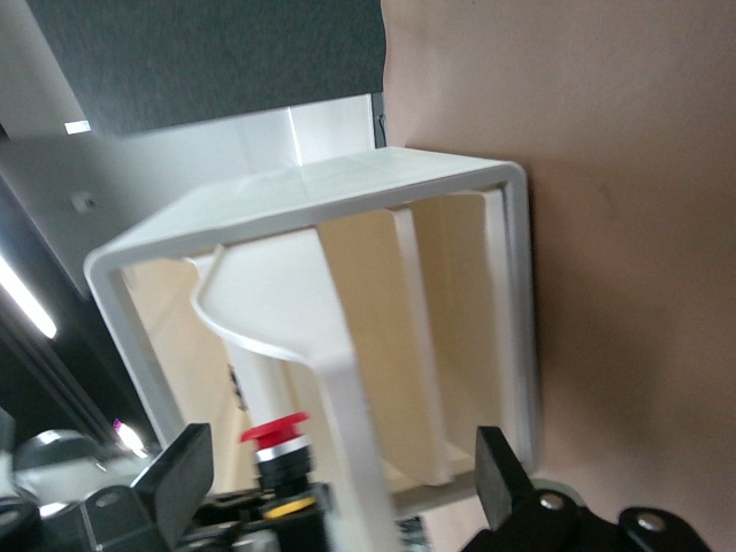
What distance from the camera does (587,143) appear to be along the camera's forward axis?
241 mm

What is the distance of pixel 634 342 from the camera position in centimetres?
23.7

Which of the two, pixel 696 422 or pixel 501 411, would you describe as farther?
pixel 501 411

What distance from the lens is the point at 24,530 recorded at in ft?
0.308

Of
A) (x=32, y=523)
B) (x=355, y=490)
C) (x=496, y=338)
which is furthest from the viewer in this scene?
(x=496, y=338)

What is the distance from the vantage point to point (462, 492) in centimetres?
39.1

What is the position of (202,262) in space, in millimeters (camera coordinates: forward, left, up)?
(283, 107, 12)

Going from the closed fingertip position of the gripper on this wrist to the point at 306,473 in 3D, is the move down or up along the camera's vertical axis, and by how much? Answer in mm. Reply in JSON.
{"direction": "down", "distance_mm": 36}

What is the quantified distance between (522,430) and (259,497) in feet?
0.811

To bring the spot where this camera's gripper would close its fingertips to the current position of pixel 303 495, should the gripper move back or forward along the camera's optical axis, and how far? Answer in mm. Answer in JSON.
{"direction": "forward", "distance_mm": 53}

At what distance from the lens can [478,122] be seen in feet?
1.220

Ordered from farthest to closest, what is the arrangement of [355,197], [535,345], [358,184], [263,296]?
[535,345] > [358,184] > [355,197] > [263,296]

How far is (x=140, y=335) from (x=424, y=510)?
276mm

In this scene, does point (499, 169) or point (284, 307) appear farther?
point (499, 169)

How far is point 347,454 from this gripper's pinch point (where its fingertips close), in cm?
0.5

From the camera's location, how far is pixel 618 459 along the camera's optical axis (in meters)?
0.273

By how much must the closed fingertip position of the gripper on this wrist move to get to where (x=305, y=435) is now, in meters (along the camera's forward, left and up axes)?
(0.063, 0.024, -0.017)

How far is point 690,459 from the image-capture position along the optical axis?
214mm

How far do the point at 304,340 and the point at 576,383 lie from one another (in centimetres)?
22.6

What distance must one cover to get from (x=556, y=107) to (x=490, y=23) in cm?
10.2

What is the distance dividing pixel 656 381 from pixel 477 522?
476 mm

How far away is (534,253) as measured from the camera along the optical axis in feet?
1.071

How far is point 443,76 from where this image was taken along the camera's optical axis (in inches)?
16.91

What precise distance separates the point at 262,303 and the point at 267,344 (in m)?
0.040

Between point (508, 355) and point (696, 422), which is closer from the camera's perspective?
point (696, 422)

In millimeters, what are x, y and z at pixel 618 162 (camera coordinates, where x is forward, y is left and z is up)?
(221, -123, 59)

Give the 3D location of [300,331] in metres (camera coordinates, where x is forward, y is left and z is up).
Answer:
(0.162, 0.026, -0.018)
